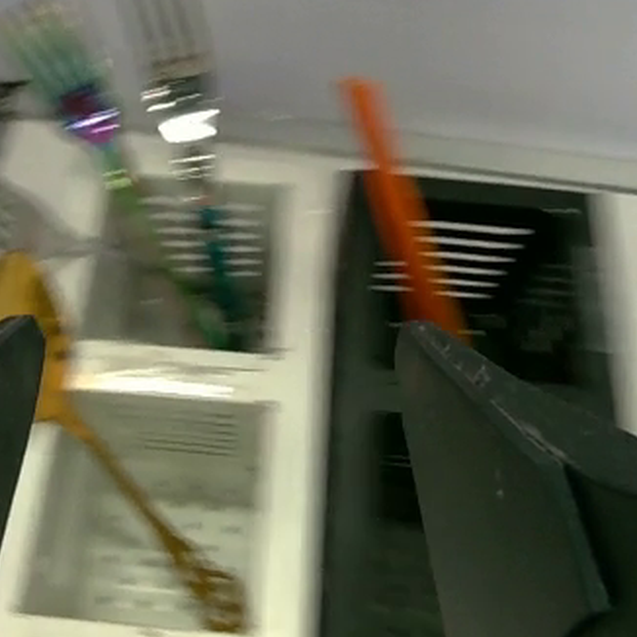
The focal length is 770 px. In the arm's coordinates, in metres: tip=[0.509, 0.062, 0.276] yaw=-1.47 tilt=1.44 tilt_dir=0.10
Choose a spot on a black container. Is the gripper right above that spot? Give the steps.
Black container: pixel (356, 550)
Where the gripper would land: (222, 561)
Error right in the picture ≈ 0.044 m
Error up in the picture ≈ -0.016 m
Picture right, in the arm's axes = (cos(yaw), sin(yaw)) = (cos(-1.47), sin(-1.47)) = (0.101, -0.995)
Picture up, in the arm's axes = (-sin(yaw), cos(yaw)) = (0.995, 0.101)
Move = error right × picture right + error up × picture up = 0.044 × (0.101, -0.995) + (-0.016) × (0.995, 0.101) = (-0.011, -0.045) m
New position = tip + move = (0.509, 0.062) + (-0.011, -0.045) = (0.498, 0.017) m
Length of the move = √((-0.011)² + (-0.045)²) = 0.046 m
Lined up (within 0.02 m)? 0.046 ≥ 0.02, so no
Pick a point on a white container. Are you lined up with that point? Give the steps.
White container: pixel (299, 432)
Where the gripper would land: (222, 561)
Error right in the picture ≈ 0.026 m
Error up in the picture ≈ 0.021 m
Picture right, in the arm's axes = (cos(yaw), sin(yaw)) = (cos(-1.47), sin(-1.47)) = (0.101, -0.995)
Picture up, in the arm's axes = (-sin(yaw), cos(yaw)) = (0.995, 0.101)
Move = error right × picture right + error up × picture up = 0.026 × (0.101, -0.995) + 0.021 × (0.995, 0.101) = (0.024, -0.024) m
New position = tip + move = (0.509, 0.062) + (0.024, -0.024) = (0.533, 0.038) m
Length of the move = √(0.024² + (-0.024)²) = 0.034 m
Lined up (within 0.02 m)? 0.034 ≥ 0.02, so no
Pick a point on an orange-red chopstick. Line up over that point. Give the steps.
Orange-red chopstick: pixel (401, 227)
Where the gripper would land: (222, 561)
Error right in the picture ≈ 0.066 m
Error up in the picture ≈ 0.098 m
Picture right, in the arm's axes = (cos(yaw), sin(yaw)) = (cos(-1.47), sin(-1.47)) = (0.101, -0.995)
Picture up, in the arm's axes = (-sin(yaw), cos(yaw)) = (0.995, 0.101)
Move = error right × picture right + error up × picture up = 0.066 × (0.101, -0.995) + 0.098 × (0.995, 0.101) = (0.104, -0.056) m
New position = tip + move = (0.509, 0.062) + (0.104, -0.056) = (0.613, 0.006) m
Length of the move = √(0.104² + (-0.056)²) = 0.118 m
Already lined up (within 0.02 m)? 0.118 ≥ 0.02, so no
